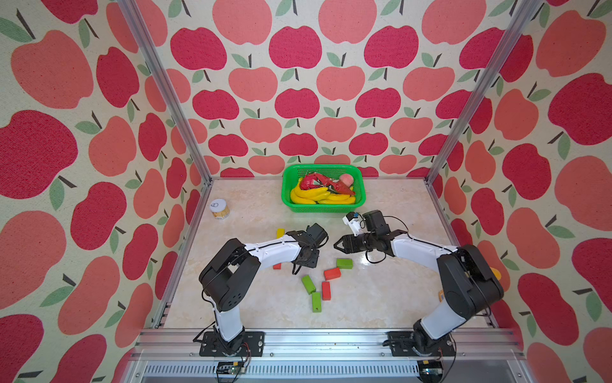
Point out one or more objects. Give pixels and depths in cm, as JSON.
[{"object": "aluminium front rail", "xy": [506, 362], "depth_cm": 73.0}, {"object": "pink peach toy", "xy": [348, 179], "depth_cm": 113.5}, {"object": "yellow banana bunch", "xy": [323, 196], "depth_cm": 104.9}, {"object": "red block", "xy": [326, 286], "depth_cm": 86.3}, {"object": "green plastic basket", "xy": [291, 173], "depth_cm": 115.3}, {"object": "red snack packet", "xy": [310, 181], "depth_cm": 110.4}]
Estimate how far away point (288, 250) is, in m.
0.620
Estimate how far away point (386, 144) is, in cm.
112.7
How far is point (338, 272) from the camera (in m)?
0.894
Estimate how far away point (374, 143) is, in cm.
111.8
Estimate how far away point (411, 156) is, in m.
1.176
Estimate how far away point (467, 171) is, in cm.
99.0
